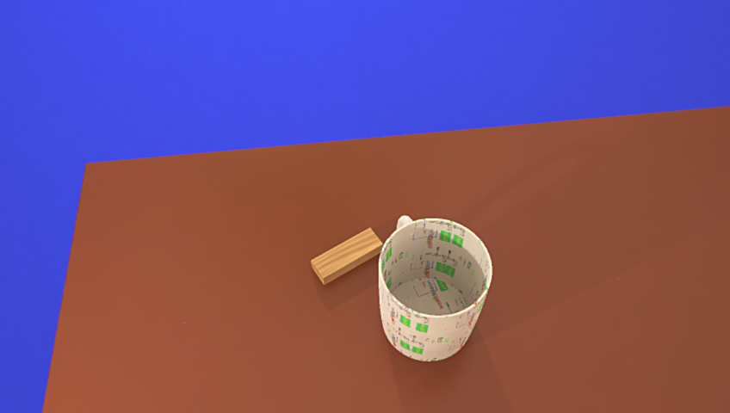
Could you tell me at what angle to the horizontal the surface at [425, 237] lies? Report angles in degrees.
89°
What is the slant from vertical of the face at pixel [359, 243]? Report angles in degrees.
90°
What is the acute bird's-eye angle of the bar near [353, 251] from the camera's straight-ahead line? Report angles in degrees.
58°
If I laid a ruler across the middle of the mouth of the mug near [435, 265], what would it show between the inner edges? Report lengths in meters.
0.10 m
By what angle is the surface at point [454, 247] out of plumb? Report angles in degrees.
1°
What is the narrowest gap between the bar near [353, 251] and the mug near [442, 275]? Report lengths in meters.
0.03 m
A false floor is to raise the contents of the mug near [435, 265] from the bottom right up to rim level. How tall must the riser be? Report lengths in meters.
0.11 m
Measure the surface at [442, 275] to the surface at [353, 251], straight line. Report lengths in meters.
0.10 m
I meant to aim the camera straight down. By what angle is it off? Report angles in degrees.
34°
